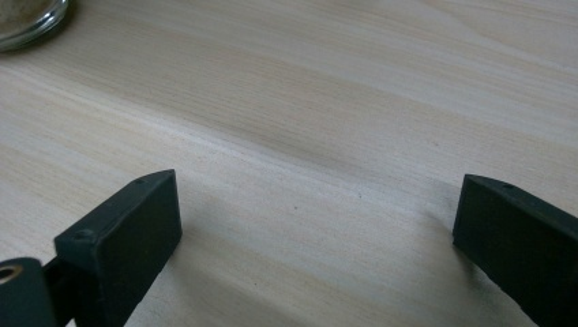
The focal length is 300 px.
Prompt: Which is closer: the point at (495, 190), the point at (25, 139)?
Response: point at (495, 190)

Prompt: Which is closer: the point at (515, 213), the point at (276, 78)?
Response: point at (515, 213)

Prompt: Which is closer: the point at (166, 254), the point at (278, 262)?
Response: point at (166, 254)

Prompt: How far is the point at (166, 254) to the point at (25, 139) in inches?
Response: 5.0

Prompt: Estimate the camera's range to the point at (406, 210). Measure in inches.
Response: 5.4

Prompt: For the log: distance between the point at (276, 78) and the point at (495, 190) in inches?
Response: 5.0

